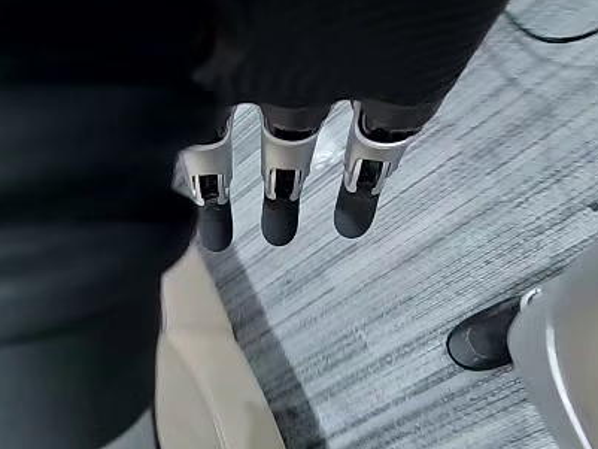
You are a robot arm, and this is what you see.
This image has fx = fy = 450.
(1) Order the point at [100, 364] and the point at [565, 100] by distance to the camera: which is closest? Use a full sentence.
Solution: The nearer to the camera, of the point at [100, 364] and the point at [565, 100], is the point at [100, 364].
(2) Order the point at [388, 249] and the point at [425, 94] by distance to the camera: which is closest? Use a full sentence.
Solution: The nearer to the camera, of the point at [388, 249] and the point at [425, 94], is the point at [425, 94].
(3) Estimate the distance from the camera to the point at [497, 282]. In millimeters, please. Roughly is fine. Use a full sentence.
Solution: In camera coordinates, the point at [497, 282] has a depth of 554 millimeters.
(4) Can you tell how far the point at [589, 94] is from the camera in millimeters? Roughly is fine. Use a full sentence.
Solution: The camera sees the point at [589, 94] at a depth of 571 millimeters.
